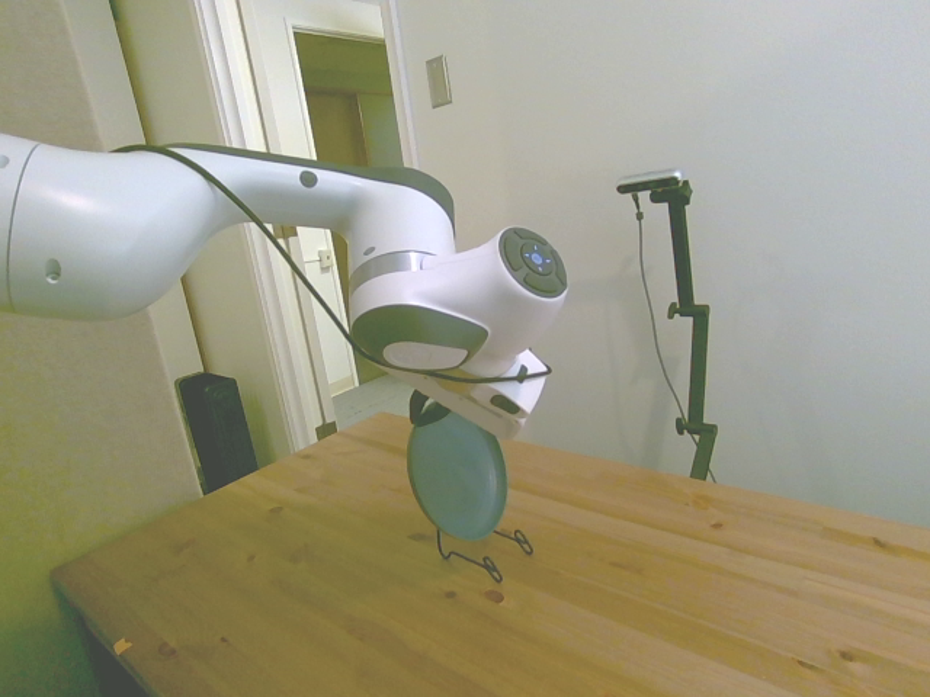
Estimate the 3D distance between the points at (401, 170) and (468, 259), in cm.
11.2
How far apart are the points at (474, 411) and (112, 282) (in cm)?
37.9
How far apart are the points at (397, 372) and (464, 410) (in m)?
0.086
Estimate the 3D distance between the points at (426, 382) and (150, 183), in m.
0.338
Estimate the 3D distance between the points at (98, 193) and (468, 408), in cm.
40.1
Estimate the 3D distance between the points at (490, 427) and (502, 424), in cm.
2.0
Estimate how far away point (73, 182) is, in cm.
34.3
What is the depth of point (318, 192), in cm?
47.2
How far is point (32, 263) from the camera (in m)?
0.333
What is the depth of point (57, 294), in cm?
34.8
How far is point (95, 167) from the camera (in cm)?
35.7
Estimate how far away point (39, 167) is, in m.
0.337
